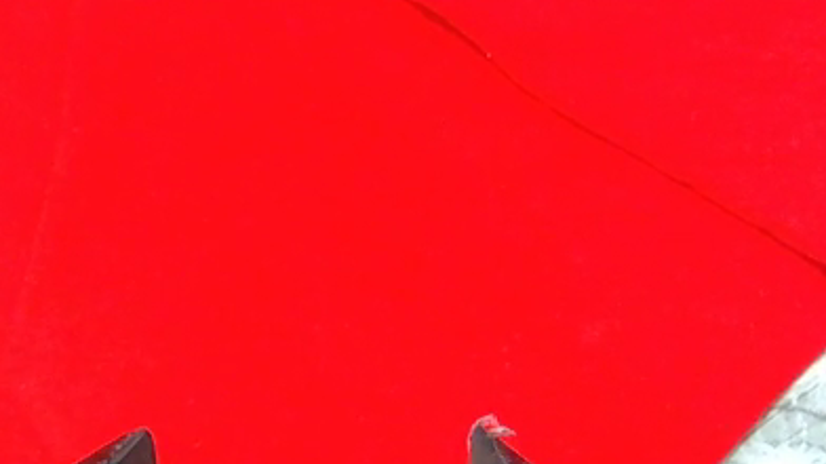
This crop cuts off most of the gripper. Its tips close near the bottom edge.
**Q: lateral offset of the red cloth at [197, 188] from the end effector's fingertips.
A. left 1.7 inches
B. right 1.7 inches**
A

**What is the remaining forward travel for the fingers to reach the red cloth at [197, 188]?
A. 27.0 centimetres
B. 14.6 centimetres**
B

